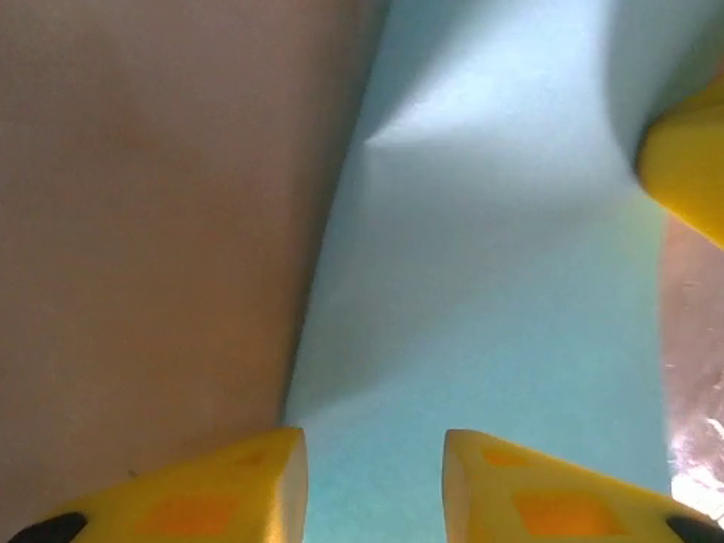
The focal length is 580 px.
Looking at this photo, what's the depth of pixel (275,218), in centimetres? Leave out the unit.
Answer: 8
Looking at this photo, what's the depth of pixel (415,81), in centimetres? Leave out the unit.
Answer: 8
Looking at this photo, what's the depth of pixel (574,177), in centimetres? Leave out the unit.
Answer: 11
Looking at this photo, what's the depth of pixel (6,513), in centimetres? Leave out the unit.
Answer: 8
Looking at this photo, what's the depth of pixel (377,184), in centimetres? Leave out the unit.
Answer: 9
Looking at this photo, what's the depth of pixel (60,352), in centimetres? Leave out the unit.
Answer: 7
